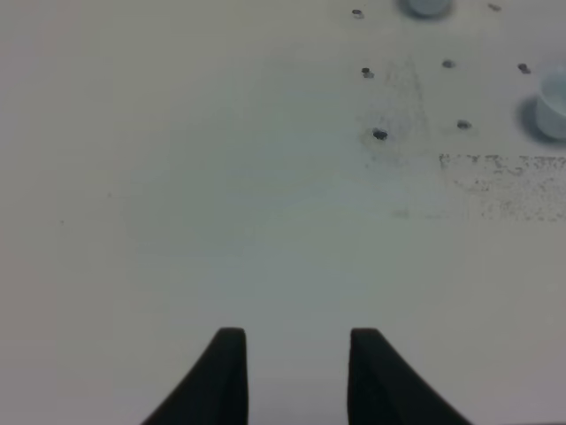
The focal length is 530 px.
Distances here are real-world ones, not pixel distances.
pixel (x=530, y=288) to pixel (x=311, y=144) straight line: 18.6 cm
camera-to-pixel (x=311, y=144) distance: 42.0 cm
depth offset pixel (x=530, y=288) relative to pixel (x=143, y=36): -11.8 cm
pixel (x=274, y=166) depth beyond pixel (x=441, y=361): 7.5 cm
